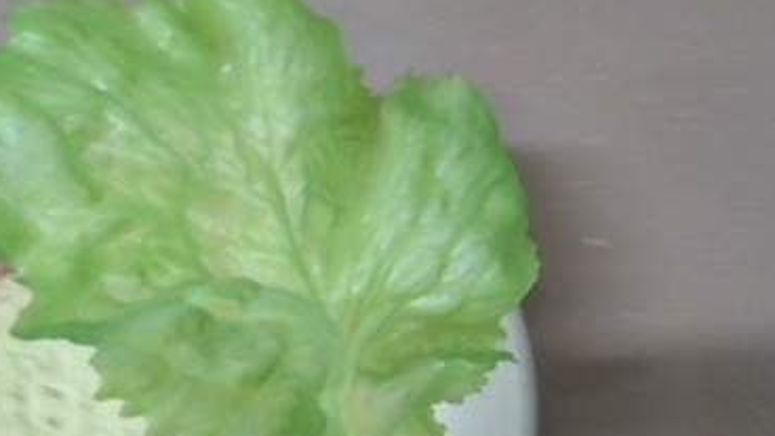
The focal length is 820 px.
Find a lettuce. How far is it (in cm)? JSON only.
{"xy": [283, 251], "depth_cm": 14.1}
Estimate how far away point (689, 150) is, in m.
0.256
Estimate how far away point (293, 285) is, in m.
0.141
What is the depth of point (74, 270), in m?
0.136
